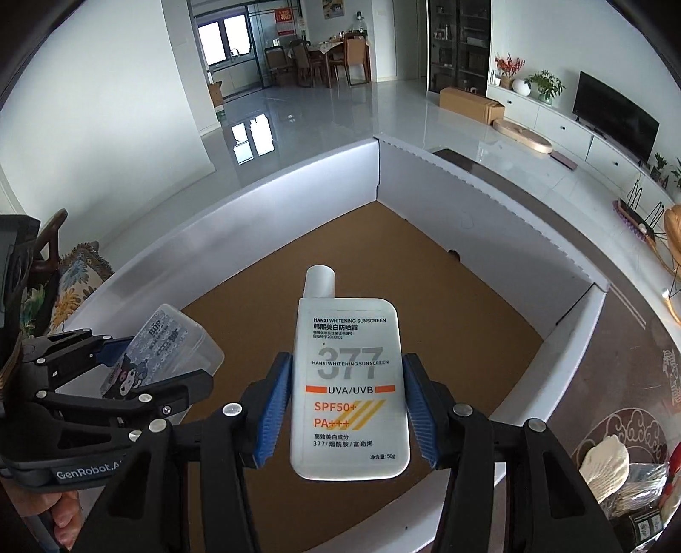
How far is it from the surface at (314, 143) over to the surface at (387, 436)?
~212.5 centimetres.
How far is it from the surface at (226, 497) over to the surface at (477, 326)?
~24.8 centimetres.
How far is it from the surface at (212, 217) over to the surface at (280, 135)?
~228.5 centimetres.
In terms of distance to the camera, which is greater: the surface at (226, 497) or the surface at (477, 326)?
The surface at (477, 326).
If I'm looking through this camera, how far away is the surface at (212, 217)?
~22.3 centimetres.
